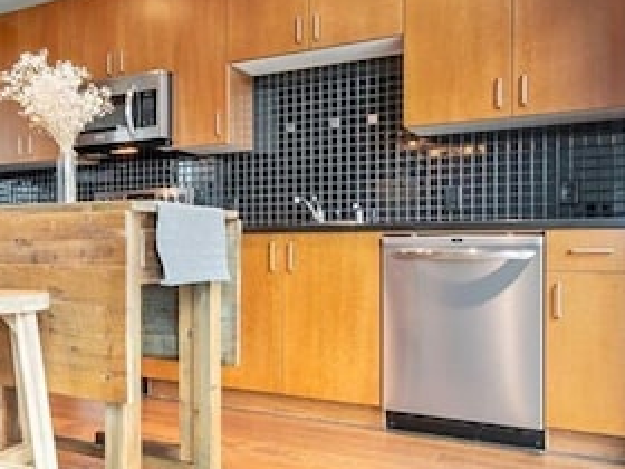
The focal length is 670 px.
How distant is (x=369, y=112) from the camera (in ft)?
12.1

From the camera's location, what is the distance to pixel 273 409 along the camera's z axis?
3.32 m

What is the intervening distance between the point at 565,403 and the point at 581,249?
585 millimetres

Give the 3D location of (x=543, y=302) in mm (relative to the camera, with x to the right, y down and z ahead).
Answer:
(852, 260, 2812)

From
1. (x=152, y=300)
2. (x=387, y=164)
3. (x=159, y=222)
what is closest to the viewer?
(x=159, y=222)

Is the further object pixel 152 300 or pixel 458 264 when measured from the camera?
pixel 458 264

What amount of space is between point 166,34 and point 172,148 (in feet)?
2.08

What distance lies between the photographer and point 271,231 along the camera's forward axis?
10.7 feet

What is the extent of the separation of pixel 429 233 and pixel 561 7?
1040 mm

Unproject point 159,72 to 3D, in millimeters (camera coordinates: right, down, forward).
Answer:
(-855, -900, 3652)

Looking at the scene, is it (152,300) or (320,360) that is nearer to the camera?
(152,300)

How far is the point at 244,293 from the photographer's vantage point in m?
3.30

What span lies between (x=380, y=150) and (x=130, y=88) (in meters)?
1.41

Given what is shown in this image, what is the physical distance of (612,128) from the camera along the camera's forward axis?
3.30 m

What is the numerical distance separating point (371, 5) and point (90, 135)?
68.1 inches

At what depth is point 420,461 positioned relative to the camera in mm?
2638

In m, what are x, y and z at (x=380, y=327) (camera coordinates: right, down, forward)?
(0.27, 0.40, 3.05)

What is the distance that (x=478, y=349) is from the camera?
114 inches

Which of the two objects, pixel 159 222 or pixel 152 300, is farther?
pixel 152 300

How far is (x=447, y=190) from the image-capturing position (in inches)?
140

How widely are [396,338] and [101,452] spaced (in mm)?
1412

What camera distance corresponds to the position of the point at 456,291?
2907 millimetres

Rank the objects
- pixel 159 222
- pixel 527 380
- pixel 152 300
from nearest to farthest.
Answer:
1. pixel 159 222
2. pixel 152 300
3. pixel 527 380
